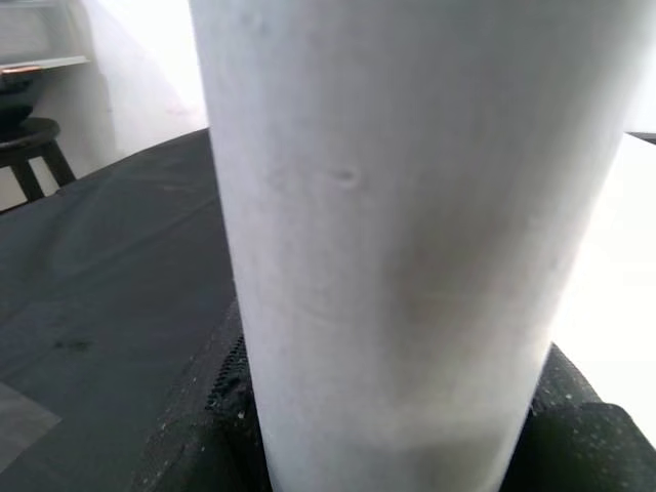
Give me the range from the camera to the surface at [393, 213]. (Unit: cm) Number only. 4.5
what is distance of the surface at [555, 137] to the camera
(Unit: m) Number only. 0.042
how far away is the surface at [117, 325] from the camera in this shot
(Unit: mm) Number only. 274
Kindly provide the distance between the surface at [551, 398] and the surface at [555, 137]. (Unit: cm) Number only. 4.0
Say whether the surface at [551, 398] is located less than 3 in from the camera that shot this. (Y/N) Y
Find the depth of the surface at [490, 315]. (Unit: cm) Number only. 5.2
